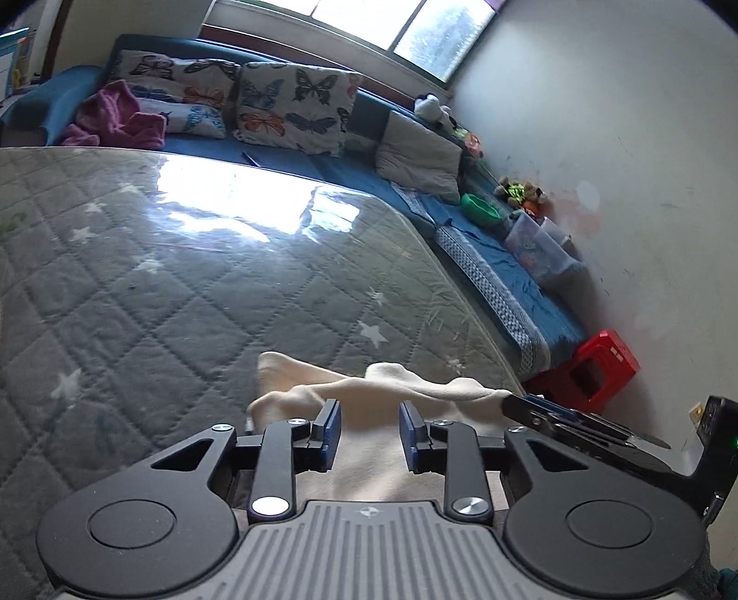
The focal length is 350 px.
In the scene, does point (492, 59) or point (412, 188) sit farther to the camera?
point (492, 59)

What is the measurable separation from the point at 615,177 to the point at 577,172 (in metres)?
0.260

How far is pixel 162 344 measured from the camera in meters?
0.189

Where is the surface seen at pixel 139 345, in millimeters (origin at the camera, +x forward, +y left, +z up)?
(180, 145, -13)

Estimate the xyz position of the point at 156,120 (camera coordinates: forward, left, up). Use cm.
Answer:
(86.2, 74.8, 71.2)

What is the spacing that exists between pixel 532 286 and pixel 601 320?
1.631ft

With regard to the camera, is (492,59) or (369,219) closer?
(369,219)

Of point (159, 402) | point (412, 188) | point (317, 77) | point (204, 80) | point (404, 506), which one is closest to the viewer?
point (404, 506)

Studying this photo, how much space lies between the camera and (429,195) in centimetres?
182.0

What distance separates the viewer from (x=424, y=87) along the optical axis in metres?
2.346

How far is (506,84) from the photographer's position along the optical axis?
2019 millimetres

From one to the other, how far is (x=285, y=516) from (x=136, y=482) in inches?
1.45

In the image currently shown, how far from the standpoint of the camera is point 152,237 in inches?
9.52

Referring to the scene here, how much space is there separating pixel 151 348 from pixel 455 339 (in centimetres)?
28.4

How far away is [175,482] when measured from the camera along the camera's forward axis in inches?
2.46

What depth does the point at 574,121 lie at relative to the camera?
1642 mm

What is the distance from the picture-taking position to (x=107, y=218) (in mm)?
227

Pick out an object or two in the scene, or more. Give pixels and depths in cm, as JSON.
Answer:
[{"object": "red stool", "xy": [600, 374], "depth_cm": 138.5}, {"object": "cream garment", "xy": [369, 443], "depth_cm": 19.2}, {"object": "quilted table cover", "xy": [162, 323], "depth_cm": 19.8}]
